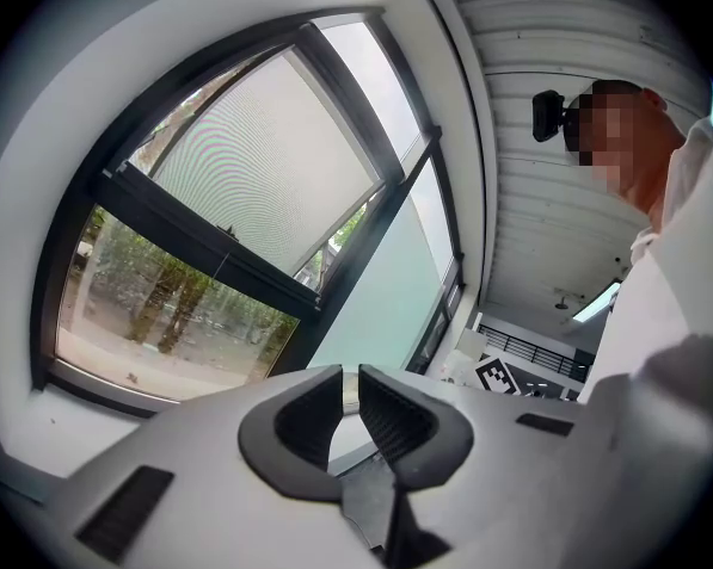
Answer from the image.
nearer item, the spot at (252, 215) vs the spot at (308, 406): spot at (308, 406)
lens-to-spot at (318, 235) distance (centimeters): 93.2
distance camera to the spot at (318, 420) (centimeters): 8.0
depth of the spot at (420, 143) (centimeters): 99.9
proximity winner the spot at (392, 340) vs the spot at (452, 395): spot at (452, 395)
